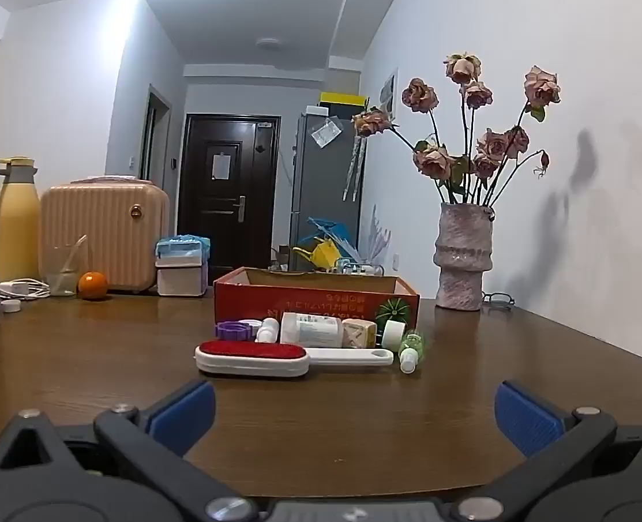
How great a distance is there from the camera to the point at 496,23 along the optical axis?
1160 mm

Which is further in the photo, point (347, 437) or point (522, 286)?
point (522, 286)

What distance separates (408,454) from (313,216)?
3.223 metres

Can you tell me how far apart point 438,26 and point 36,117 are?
2956 millimetres

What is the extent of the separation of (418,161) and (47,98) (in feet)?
10.614

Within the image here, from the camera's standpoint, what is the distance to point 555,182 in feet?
2.896

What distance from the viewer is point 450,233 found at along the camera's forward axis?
3.018ft

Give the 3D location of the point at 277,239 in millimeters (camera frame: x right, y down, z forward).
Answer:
(-537, -268, 5240)

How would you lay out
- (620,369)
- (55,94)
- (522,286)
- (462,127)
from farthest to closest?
1. (55,94)
2. (462,127)
3. (522,286)
4. (620,369)

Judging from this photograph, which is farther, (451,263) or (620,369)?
(451,263)

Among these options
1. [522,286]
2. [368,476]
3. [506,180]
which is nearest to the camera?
[368,476]

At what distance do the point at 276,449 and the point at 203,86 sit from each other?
17.659 feet

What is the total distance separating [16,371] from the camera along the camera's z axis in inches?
15.46

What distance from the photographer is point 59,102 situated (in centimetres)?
273.3

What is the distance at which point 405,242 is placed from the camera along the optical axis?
218.4 cm

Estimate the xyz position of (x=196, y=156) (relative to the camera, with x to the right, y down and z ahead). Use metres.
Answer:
(-1.550, -1.299, 5.057)

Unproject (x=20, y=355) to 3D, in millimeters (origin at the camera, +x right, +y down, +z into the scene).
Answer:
(-388, 113, 441)

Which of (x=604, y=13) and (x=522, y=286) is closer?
(x=604, y=13)

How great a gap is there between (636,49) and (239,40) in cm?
421.8

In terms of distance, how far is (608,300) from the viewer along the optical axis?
68.0 centimetres

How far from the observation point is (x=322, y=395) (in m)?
0.428

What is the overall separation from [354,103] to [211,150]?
7.356 feet

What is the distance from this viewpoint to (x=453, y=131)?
1.549 metres
